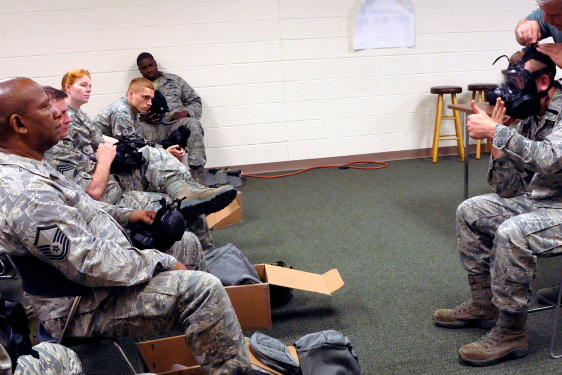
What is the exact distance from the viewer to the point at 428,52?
5842mm

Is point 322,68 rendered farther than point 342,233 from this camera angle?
Yes

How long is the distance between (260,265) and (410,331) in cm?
80

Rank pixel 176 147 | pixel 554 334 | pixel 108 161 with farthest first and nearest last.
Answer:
pixel 176 147 > pixel 108 161 > pixel 554 334

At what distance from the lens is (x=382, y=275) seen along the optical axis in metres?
3.01

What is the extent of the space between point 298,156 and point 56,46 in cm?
261

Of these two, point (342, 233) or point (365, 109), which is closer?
point (342, 233)

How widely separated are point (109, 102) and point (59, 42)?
698mm

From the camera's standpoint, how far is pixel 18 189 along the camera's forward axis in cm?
160

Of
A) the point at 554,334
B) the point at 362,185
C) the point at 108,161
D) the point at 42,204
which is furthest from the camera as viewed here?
the point at 362,185

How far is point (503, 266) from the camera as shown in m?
2.07

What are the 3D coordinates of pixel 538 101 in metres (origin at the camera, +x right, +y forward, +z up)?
(1.06, 2.19, 0.35)

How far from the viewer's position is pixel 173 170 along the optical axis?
324 cm

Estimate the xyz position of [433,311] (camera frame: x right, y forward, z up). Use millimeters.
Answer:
(742, 2567, -601)

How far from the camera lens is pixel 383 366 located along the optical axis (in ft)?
7.07

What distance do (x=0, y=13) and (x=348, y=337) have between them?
465cm

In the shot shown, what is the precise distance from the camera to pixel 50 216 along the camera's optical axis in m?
1.59

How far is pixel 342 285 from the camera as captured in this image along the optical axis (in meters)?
2.67

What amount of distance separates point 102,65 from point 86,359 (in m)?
3.68

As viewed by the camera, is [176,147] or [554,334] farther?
[176,147]

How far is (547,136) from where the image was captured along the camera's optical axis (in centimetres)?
210

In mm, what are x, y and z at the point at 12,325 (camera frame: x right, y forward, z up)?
(-609, 1248, -314)

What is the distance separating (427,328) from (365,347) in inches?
13.0
